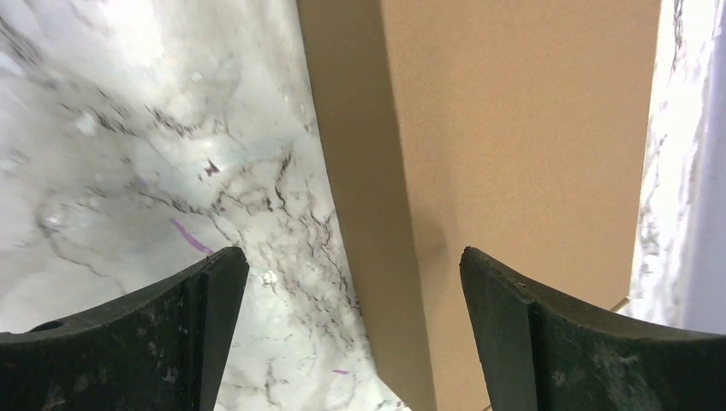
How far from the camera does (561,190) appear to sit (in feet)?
0.621

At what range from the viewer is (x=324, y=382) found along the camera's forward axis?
0.734ft

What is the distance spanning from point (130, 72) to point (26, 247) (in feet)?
0.246

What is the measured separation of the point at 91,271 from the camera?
0.485 ft

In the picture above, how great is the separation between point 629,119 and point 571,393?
19.6 cm

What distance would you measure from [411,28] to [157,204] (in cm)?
12.2

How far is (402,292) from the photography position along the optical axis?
0.557ft

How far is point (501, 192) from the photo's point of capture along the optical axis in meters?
0.166

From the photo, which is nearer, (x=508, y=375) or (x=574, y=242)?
(x=508, y=375)

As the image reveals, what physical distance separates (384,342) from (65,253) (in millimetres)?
156

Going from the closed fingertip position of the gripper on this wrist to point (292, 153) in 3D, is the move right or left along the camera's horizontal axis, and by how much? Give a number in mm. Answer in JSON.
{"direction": "left", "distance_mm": 30}

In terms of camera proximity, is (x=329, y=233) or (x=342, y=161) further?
(x=329, y=233)

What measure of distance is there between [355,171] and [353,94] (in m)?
0.035

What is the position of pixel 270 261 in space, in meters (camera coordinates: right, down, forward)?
(-0.048, 0.027, 0.186)

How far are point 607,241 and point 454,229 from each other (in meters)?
0.133

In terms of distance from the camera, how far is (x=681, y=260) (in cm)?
48.5

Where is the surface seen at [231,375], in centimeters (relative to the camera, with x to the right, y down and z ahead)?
(-6.9, 8.7, 19.1)

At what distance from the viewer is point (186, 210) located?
16.1 cm

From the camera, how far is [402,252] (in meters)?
0.157

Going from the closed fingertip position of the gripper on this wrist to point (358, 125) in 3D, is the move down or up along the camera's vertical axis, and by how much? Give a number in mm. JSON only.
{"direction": "up", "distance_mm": 52}

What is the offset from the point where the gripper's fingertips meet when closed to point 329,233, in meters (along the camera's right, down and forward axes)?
(-0.014, -0.005, 0.051)

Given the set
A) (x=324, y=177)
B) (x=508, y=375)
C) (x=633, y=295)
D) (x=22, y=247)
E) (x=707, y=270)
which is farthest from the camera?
(x=707, y=270)

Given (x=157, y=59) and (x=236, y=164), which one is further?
(x=236, y=164)

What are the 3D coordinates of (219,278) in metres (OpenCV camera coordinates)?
(-0.048, 0.023, 0.122)

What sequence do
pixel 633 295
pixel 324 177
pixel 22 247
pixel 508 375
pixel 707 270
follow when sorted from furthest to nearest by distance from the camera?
pixel 707 270, pixel 633 295, pixel 324 177, pixel 22 247, pixel 508 375

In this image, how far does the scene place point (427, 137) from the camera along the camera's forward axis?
0.138 meters

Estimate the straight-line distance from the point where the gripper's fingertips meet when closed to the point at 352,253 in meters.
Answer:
0.053
